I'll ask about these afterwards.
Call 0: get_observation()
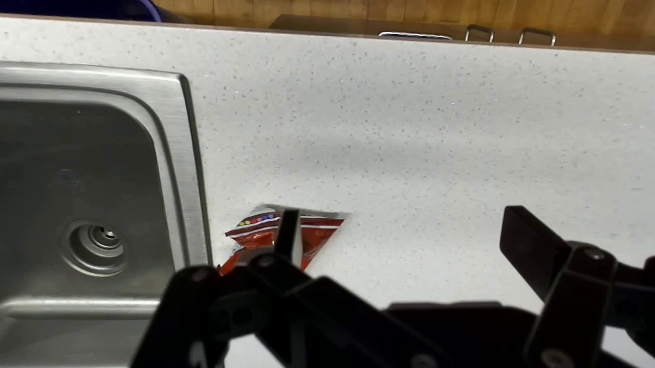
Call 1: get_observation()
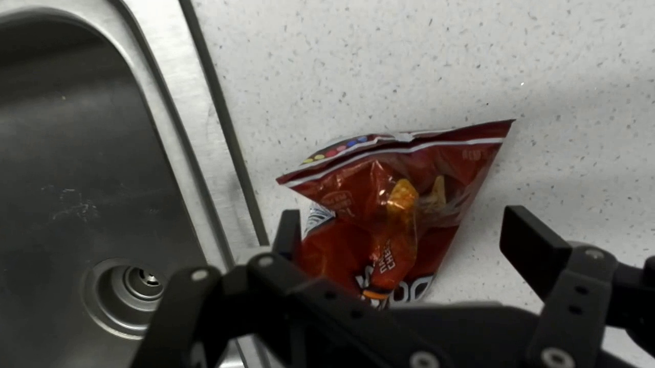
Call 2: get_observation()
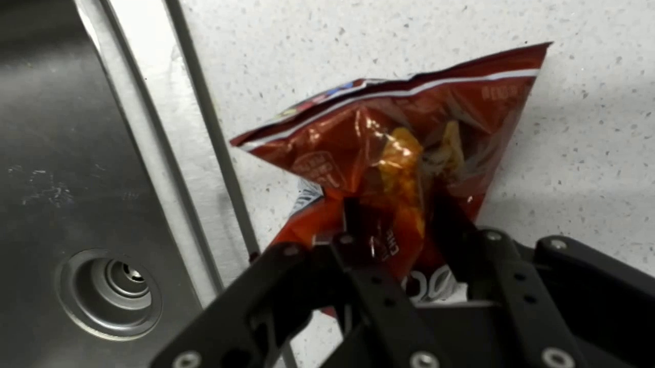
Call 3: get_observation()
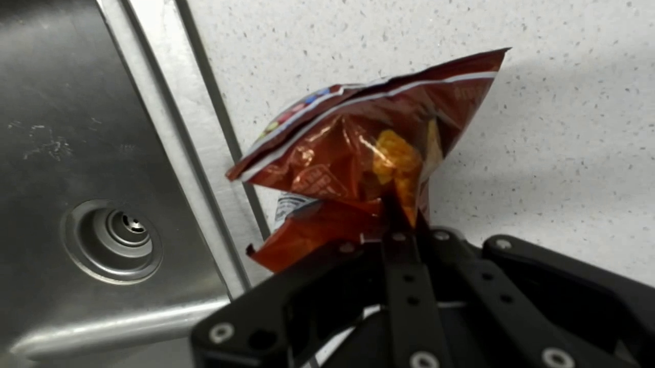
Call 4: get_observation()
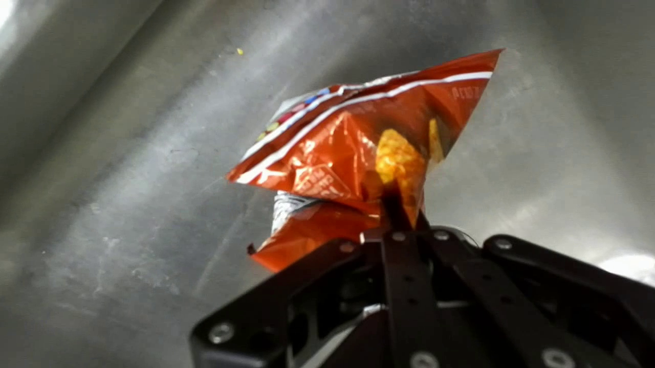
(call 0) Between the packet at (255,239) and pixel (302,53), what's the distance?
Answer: 19.8 cm
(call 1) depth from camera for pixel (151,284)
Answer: 48.6 cm
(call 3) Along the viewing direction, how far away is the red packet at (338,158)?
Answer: 13.7 cm
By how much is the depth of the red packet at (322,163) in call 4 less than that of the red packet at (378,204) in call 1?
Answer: 4.0 cm
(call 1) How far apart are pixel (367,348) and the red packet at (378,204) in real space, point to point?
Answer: 11.3 cm
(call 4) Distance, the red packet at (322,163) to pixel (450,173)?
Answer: 16.4 cm
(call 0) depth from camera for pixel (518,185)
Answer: 46.0 cm
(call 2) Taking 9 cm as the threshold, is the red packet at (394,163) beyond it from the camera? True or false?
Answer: true
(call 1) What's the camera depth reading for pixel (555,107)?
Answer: 23.1 cm
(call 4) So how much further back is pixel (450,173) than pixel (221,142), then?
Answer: 4.2 cm
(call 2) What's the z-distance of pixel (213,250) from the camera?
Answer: 22.2 cm
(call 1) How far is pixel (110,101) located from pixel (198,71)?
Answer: 19.2 cm
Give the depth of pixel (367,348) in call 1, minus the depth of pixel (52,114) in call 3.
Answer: -29.8 cm
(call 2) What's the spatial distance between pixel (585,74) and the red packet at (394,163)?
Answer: 12.3 cm
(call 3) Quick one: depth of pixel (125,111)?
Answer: 37.0 cm
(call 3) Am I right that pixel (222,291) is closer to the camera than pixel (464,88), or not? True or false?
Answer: false
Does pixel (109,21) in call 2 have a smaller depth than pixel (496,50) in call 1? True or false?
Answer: true
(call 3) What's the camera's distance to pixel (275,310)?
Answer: 9.1 cm
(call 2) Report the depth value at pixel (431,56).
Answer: 18.4 cm
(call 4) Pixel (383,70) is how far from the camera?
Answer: 23.5 cm
